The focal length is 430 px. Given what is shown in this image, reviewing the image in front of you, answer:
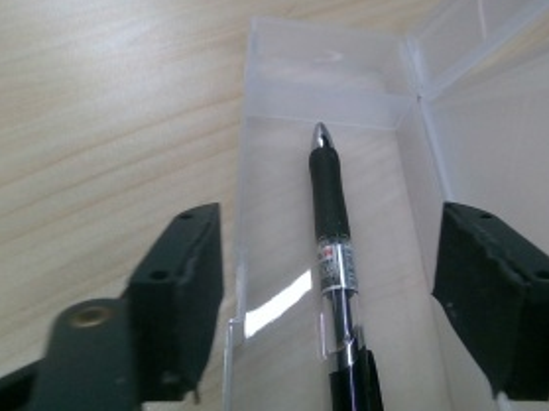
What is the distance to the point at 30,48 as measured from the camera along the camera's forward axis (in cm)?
18.9

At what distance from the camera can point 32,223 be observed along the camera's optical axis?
0.144 metres

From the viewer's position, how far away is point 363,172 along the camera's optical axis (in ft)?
0.574

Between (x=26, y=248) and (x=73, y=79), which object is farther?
(x=73, y=79)

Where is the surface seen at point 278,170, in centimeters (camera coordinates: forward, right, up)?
(17.0, 0.2, 1.4)

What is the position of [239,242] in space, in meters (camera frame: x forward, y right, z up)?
(0.150, -0.012, -0.013)

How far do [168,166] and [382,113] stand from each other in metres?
0.098

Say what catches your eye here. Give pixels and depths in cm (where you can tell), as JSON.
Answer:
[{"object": "black pen", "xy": [335, 258], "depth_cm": 14.2}, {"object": "clear pencil case", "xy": [266, 61]}]

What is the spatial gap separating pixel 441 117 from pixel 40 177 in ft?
0.555

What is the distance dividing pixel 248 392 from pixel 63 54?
0.162 metres

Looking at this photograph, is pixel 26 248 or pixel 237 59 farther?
pixel 237 59

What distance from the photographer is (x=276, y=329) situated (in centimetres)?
13.5

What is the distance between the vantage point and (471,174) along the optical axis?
17.9 centimetres

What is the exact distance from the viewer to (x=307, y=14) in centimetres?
23.1

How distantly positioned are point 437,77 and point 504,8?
0.126 ft

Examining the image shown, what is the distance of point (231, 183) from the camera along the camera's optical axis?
164 millimetres

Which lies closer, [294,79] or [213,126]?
[213,126]

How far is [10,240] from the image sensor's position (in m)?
0.140
